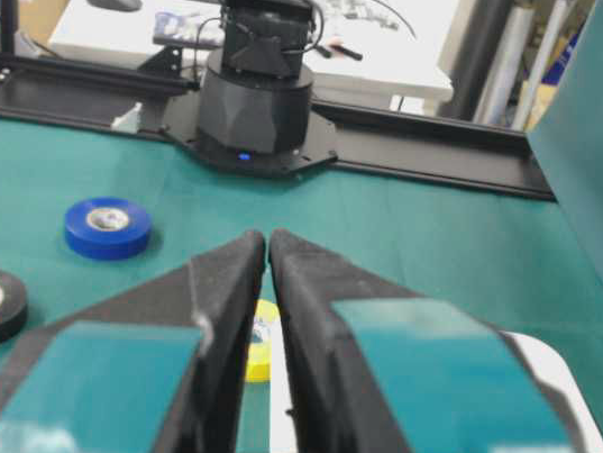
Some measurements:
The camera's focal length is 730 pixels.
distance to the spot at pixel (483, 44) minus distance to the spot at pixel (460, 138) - 140.4 centimetres.
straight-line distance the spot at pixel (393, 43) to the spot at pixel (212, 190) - 83.3 centimetres.
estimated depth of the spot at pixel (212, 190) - 76.3 centimetres.
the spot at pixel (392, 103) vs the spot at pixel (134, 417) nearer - The spot at pixel (134, 417).
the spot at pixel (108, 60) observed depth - 119.9 centimetres.
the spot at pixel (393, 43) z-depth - 147.4 centimetres.
